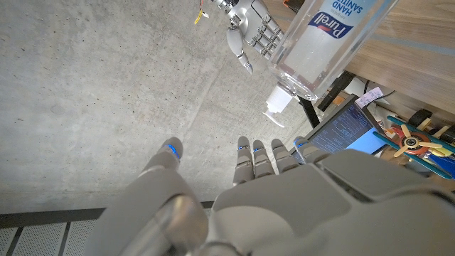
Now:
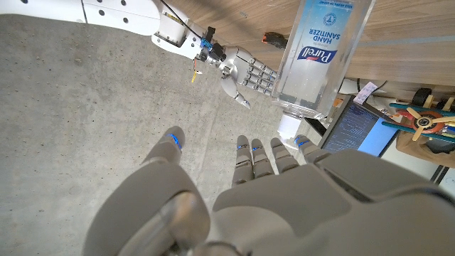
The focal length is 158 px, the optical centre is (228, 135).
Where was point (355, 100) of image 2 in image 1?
[356, 102]
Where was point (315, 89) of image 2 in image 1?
[317, 68]
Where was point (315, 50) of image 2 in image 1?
[330, 19]
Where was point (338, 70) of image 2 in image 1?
[346, 52]
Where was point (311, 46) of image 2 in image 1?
[327, 13]
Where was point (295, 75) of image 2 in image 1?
[301, 43]
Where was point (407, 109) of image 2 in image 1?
[402, 126]
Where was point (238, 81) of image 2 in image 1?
[246, 38]
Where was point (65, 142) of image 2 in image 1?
[50, 55]
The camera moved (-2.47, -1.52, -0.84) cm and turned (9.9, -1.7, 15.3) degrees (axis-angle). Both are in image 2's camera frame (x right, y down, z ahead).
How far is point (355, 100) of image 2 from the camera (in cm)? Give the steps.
Match in image 1: (356, 102)
Lens distortion: small
Without the rotation = (356, 102) rotated by (-9.9, 1.7, -15.3) degrees = (349, 97)
Disparity in x = 349 − 355 = -6 px, too small to triangulate
Depth by eye ≈ 62.5 cm
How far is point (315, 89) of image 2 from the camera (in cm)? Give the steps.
Match in image 1: (317, 68)
Lens distortion: small, but non-square pixels can throw off triangulation
Depth by eye ≈ 22.5 cm
